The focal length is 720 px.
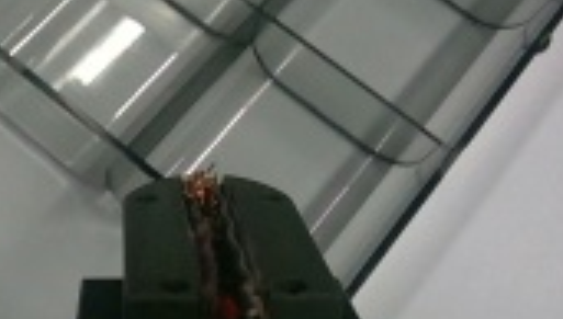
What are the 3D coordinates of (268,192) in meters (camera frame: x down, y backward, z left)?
(0.005, -0.103, 0.002)

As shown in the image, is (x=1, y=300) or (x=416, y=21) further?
(x=416, y=21)

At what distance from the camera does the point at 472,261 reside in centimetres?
21.5

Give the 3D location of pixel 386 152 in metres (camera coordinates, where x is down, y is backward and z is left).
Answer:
(-0.001, -0.219, -0.029)

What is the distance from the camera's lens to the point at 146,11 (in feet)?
0.714

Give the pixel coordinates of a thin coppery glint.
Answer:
(202, 179)

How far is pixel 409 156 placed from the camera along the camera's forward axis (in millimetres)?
220

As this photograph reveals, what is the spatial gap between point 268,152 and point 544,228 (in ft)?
0.272

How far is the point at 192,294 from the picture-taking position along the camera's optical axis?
0.077 meters

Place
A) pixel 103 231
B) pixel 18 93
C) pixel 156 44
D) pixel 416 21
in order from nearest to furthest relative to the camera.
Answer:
pixel 18 93, pixel 103 231, pixel 156 44, pixel 416 21

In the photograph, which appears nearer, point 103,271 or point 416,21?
point 103,271

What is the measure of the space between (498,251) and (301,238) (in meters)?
0.141

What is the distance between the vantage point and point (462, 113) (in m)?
0.230

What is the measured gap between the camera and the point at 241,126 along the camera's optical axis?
0.693ft

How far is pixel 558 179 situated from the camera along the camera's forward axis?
0.231 meters

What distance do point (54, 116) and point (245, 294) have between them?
0.334 feet

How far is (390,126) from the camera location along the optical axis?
0.728 ft

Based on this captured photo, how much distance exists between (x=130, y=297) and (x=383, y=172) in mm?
148
